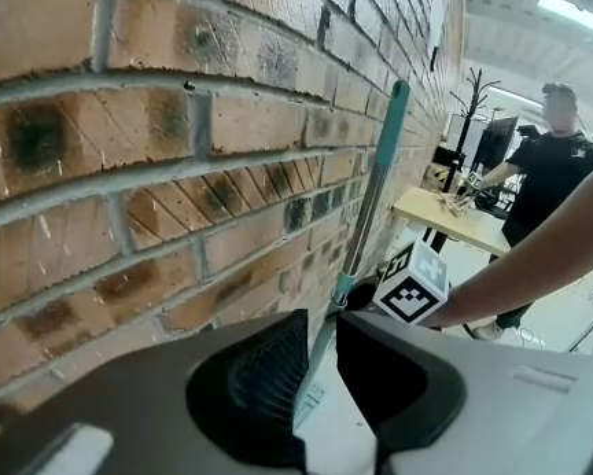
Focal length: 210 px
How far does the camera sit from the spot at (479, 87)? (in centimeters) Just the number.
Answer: 94.6
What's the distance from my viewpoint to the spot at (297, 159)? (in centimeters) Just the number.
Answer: 24.1
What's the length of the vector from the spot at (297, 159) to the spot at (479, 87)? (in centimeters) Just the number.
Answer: 181.6
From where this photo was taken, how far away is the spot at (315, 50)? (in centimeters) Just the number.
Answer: 17.1
